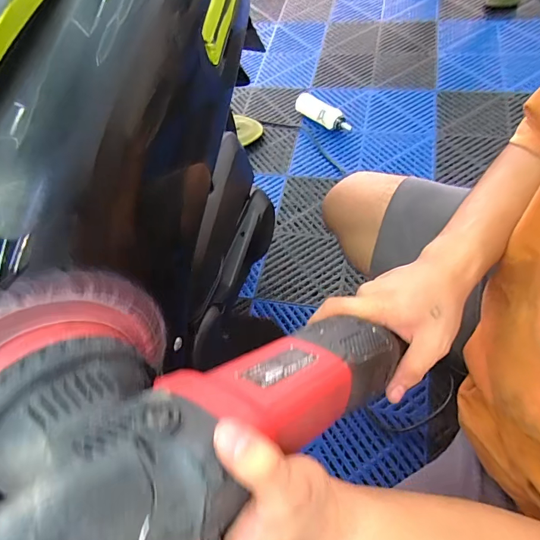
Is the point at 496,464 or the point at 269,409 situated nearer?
the point at 269,409

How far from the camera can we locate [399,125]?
1.179m

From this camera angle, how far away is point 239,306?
3.064ft

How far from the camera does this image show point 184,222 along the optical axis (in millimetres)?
655

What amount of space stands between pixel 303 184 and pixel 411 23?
86.5cm

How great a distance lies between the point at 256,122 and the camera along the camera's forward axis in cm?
125.0

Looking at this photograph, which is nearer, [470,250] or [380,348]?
[380,348]

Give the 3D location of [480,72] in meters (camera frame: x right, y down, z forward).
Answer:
(0.669, -0.628, 1.246)

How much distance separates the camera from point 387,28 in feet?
4.886

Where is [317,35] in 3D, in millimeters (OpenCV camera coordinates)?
(186, -906, 1523)

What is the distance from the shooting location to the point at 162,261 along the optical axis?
66.1 cm

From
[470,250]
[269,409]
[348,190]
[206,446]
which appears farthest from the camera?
[348,190]

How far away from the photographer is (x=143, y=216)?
613mm

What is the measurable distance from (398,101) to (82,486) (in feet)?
4.345

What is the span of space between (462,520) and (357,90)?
129.2 centimetres

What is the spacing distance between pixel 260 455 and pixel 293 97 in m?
1.349

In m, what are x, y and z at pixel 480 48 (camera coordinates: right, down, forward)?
(0.704, -0.742, 1.310)

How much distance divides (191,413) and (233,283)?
37.5 cm

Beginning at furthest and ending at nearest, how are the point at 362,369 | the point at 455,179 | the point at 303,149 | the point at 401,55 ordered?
the point at 401,55, the point at 303,149, the point at 455,179, the point at 362,369

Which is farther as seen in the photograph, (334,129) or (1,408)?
(334,129)

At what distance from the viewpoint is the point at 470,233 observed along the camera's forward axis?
1.211ft

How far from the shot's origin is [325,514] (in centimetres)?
22.6

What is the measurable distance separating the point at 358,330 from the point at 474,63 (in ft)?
4.430
